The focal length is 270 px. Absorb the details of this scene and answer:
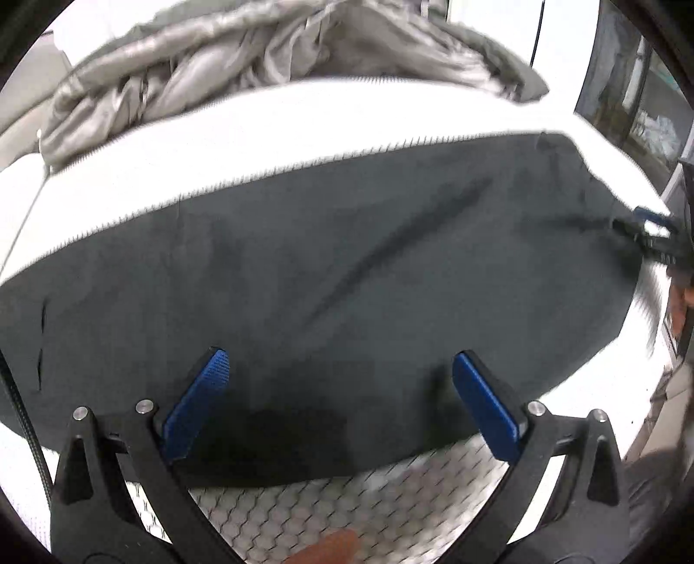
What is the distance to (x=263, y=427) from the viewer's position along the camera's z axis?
11.4cm

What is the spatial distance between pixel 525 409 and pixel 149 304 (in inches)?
8.30

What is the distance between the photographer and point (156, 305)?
15.1 centimetres

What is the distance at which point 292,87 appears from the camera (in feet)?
1.582

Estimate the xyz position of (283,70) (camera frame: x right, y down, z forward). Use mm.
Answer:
(-125, -466, 450)

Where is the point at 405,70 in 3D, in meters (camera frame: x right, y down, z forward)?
(0.167, -0.526, 0.505)

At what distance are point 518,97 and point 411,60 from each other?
1.343 ft

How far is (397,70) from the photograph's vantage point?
0.506 m

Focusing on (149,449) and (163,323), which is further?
(163,323)

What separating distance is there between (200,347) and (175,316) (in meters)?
0.031

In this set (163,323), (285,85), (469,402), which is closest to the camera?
(469,402)

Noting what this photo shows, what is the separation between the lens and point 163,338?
138 mm

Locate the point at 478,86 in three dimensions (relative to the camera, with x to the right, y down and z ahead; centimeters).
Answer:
(39.8, -55.1, 53.7)

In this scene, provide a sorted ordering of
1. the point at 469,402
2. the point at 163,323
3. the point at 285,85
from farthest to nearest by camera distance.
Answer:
the point at 285,85
the point at 163,323
the point at 469,402

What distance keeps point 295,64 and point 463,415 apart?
66.8 cm

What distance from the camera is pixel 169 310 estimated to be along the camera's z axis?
0.486ft

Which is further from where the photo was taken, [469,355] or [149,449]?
[469,355]

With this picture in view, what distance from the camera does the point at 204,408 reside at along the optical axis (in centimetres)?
8.2

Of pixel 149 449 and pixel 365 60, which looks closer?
pixel 149 449

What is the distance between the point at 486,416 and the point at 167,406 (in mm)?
104

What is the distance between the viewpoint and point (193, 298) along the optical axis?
152mm

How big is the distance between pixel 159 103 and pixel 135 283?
0.450m

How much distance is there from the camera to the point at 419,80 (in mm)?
530
